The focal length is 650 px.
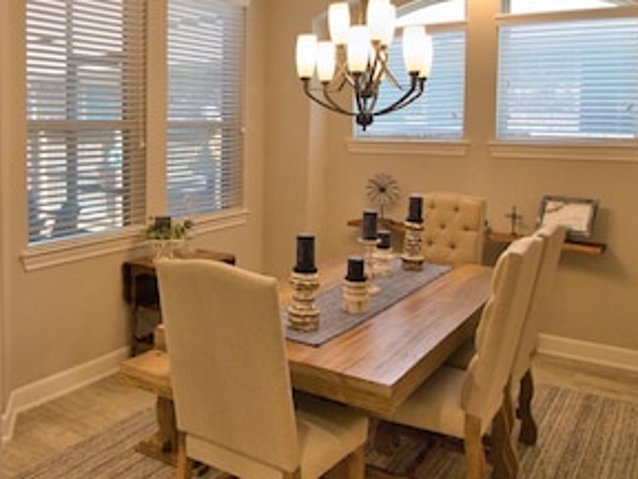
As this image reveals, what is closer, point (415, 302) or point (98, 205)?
point (415, 302)

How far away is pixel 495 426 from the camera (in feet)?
10.1

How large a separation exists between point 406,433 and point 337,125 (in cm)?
276

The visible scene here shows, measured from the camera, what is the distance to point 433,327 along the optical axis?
2.91m

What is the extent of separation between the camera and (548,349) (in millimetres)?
5098

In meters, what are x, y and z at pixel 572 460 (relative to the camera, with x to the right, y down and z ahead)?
(1.12, 1.00, 3.52)

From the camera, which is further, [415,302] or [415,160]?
[415,160]

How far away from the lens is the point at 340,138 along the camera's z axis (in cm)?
551

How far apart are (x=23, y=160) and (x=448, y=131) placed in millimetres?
3201

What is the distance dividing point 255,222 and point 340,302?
97.7 inches

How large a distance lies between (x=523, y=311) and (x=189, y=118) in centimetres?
271

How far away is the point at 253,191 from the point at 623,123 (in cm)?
261

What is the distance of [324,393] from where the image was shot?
2.41 m

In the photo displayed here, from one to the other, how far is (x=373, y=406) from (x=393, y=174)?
127 inches

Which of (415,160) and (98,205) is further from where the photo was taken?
(415,160)

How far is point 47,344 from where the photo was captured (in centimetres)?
360

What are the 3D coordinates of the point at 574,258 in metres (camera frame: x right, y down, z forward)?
(1.66, 0.09, 4.98)

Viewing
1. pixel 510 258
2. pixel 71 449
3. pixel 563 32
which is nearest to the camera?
pixel 510 258

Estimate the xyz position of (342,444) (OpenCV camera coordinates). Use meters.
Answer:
(0.06, 0.71, 2.47)

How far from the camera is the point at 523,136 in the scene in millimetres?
4980

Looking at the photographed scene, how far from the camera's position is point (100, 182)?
12.7 ft

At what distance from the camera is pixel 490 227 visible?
512 cm

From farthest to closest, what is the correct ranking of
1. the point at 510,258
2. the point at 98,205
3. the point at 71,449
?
the point at 98,205
the point at 71,449
the point at 510,258
